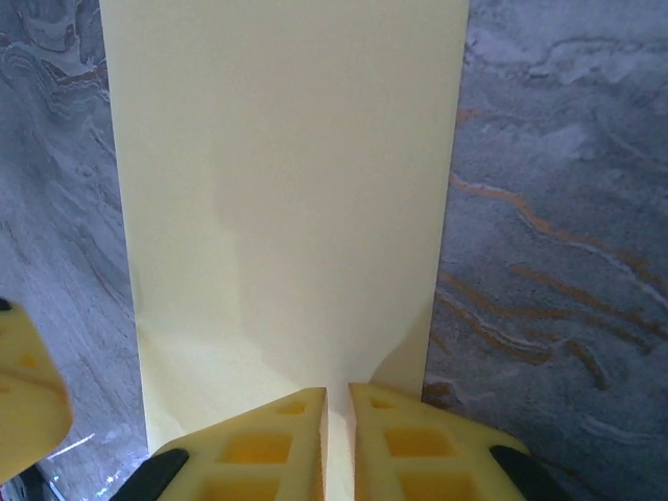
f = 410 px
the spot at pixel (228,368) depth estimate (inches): 4.8
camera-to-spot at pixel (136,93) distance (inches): 4.8
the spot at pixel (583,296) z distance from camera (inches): 2.4
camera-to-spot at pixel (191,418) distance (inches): 5.6
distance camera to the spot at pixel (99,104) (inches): 5.4
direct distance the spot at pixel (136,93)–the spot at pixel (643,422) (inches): 5.7
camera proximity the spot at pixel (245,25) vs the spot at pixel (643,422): spot at pixel (643,422)
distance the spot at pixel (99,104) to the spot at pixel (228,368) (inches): 3.9
